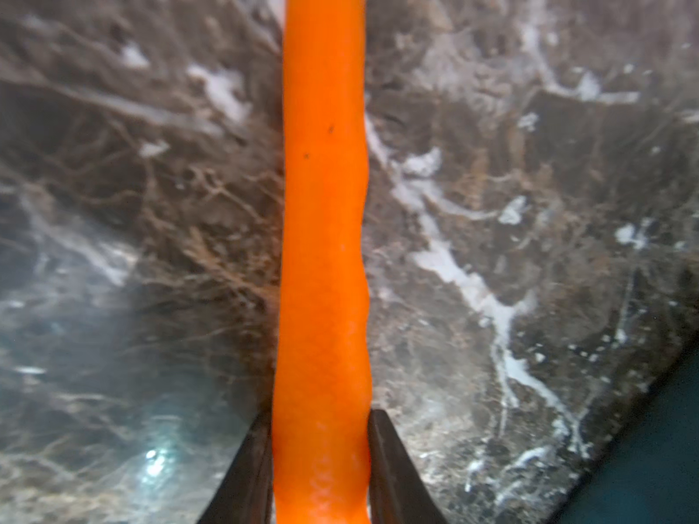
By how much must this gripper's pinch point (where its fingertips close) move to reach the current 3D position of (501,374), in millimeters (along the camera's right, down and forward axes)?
(73, -6, 38)

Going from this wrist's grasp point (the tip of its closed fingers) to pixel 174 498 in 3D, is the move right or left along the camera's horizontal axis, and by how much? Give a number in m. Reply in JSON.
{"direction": "left", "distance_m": 0.049}

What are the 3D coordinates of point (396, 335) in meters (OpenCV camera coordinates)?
(0.015, 0.024, 0.103)

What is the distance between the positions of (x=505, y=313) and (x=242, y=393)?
0.100 m

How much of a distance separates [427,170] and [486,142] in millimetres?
21

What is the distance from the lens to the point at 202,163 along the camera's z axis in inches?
2.50

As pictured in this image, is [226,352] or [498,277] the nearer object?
[226,352]

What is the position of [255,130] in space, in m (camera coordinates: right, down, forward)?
(-0.022, -0.028, 0.065)

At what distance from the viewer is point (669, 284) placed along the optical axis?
0.514 ft

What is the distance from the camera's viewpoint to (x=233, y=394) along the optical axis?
8.7 cm

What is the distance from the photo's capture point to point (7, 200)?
52 mm

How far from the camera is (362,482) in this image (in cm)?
7.8

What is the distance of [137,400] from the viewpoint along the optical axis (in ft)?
0.250

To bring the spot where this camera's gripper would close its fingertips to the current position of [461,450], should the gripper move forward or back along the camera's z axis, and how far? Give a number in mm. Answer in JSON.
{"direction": "forward", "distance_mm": 48}

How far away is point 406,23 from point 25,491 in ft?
0.497

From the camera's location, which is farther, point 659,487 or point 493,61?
point 659,487

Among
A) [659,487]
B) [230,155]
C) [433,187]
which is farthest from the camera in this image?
[659,487]

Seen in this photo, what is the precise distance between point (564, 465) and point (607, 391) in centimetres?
5.1

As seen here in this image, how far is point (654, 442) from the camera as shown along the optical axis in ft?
0.577

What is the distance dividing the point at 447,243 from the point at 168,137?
0.268ft

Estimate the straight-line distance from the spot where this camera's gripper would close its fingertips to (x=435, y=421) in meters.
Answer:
0.056

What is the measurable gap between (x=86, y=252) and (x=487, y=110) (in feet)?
0.353

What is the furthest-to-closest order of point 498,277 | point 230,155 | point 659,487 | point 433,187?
1. point 659,487
2. point 498,277
3. point 433,187
4. point 230,155

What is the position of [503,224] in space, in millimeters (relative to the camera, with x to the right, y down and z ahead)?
(50, -12, 103)

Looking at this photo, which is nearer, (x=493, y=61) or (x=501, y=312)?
(x=493, y=61)

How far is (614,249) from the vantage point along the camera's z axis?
0.131 m

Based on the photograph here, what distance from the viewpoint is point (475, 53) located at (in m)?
0.079
